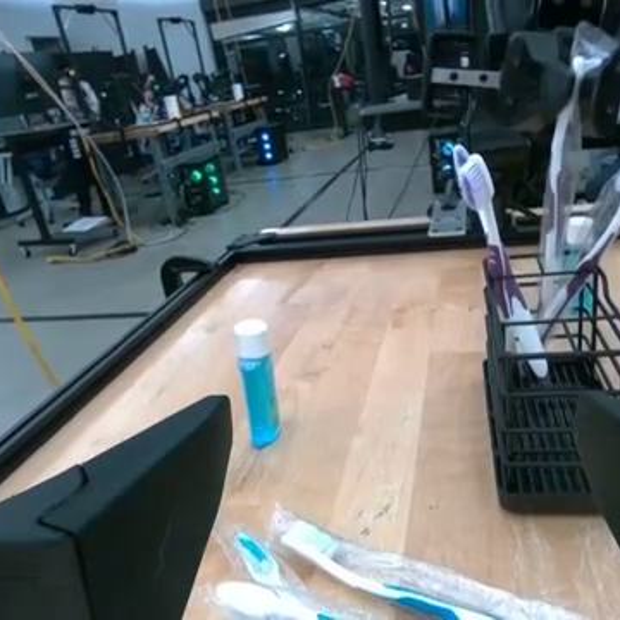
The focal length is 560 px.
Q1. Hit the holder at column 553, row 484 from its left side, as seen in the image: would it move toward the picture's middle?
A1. No

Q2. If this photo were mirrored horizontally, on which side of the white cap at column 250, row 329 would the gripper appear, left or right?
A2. Left

